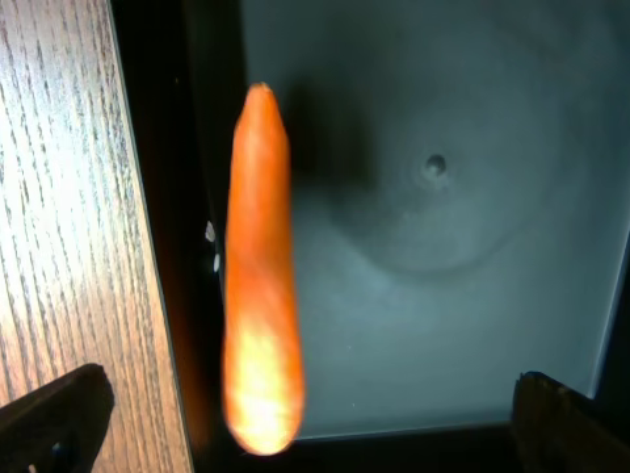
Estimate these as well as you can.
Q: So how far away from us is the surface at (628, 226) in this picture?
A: I'd say 16.8 centimetres.
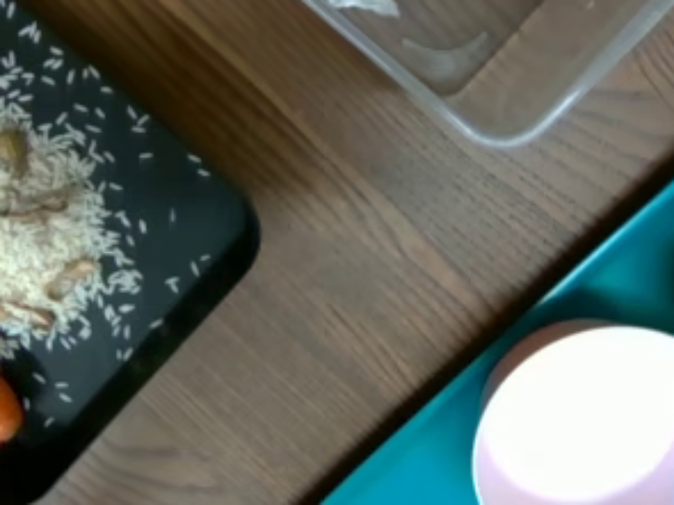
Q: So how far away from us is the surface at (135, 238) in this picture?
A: I'd say 34.2 centimetres.
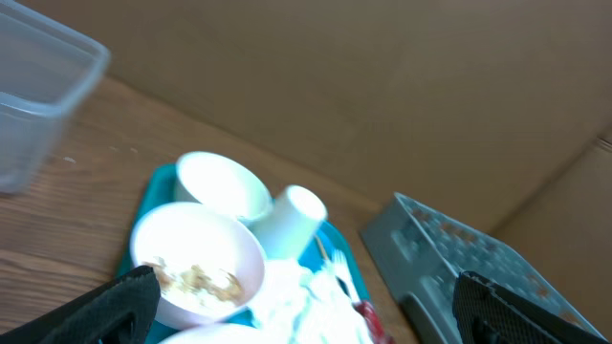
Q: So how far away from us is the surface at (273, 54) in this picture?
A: I'd say 54.6 centimetres.
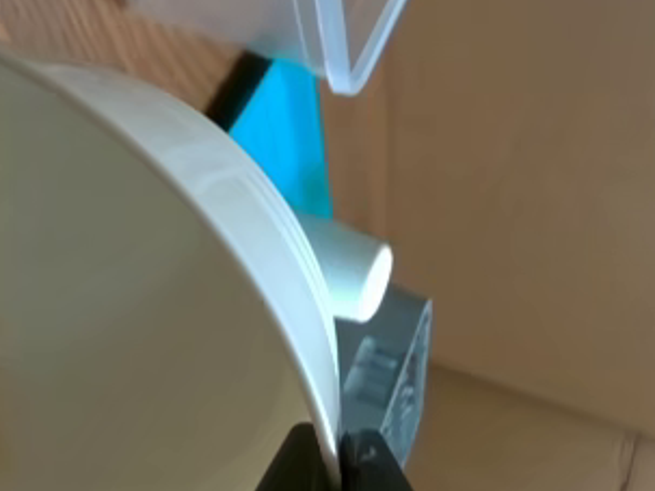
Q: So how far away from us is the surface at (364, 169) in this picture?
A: I'd say 69.1 centimetres.
